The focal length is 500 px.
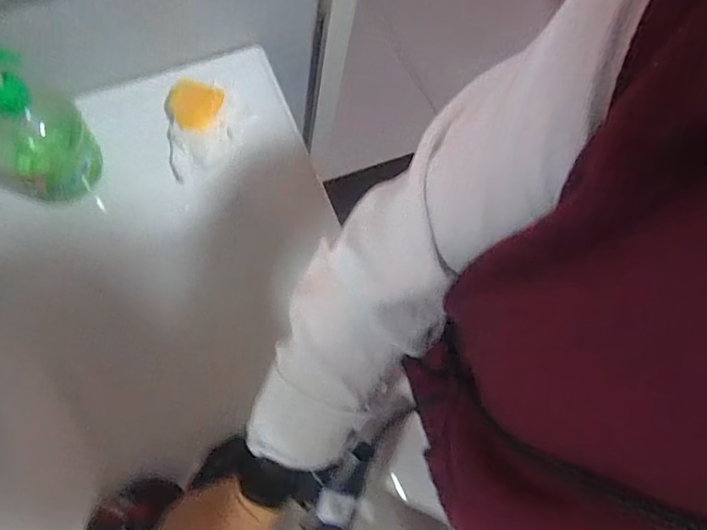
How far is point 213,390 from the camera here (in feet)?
1.768

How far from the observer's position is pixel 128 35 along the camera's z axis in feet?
1.560

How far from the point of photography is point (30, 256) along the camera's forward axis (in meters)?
0.458

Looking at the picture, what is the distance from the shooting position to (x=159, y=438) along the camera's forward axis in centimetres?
51.1

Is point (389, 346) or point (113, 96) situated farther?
point (113, 96)

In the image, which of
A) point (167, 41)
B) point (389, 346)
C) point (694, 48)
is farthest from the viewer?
point (167, 41)

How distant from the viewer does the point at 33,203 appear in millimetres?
459

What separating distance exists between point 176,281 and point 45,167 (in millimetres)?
167

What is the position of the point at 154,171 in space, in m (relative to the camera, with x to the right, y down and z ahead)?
(-0.202, -0.094, 0.487)

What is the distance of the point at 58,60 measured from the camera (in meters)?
0.455

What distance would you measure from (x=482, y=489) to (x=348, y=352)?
0.101 metres

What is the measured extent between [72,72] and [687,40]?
1.650ft

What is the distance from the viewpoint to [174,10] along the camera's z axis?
478 millimetres

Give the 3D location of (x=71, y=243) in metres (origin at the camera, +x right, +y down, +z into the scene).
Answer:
(-0.286, -0.022, 0.473)

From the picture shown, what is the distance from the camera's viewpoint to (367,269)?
290 millimetres

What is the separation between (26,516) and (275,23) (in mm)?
548

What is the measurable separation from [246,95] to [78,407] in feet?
1.221

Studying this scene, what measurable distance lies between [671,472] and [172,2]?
1.676 ft

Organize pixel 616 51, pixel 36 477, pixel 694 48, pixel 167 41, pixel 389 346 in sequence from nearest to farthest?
1. pixel 694 48
2. pixel 616 51
3. pixel 389 346
4. pixel 36 477
5. pixel 167 41

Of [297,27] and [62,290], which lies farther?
[297,27]

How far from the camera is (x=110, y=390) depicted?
0.497m

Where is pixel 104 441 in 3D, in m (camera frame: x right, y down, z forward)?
(-0.261, 0.185, 0.484)

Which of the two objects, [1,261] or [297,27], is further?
[297,27]
